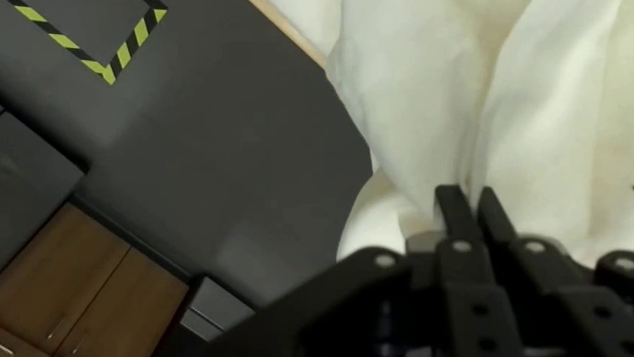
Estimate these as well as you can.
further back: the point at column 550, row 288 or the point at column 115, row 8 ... the point at column 115, row 8
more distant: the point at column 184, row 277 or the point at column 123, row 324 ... the point at column 184, row 277
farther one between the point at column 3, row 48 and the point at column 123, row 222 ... the point at column 123, row 222
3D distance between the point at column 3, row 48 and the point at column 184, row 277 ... 1.29 metres
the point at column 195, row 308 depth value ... 2.68 metres
